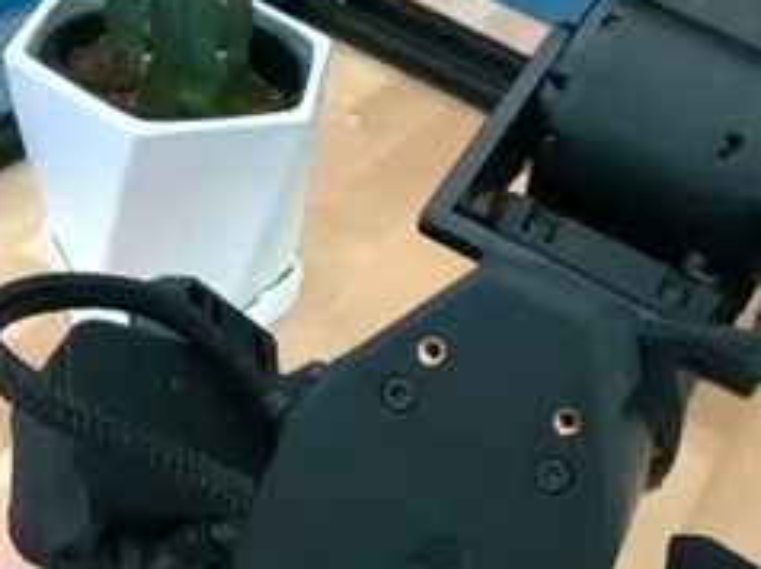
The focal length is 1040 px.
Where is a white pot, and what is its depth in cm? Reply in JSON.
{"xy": [177, 196], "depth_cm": 44.3}
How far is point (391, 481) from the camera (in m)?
0.164
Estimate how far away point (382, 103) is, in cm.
74.5
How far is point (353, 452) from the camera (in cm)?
16.5
